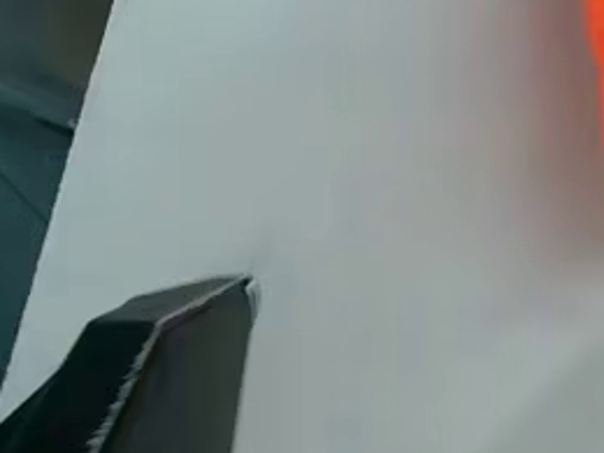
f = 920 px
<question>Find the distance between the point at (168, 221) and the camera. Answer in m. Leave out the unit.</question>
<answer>0.126</answer>
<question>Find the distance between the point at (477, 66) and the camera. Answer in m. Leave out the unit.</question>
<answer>0.130</answer>
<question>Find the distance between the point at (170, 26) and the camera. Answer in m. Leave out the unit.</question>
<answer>0.127</answer>
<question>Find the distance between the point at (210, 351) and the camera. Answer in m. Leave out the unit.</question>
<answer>0.088</answer>
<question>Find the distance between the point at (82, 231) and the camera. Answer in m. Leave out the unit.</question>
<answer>0.126</answer>
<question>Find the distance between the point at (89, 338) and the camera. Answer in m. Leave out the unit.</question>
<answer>0.078</answer>
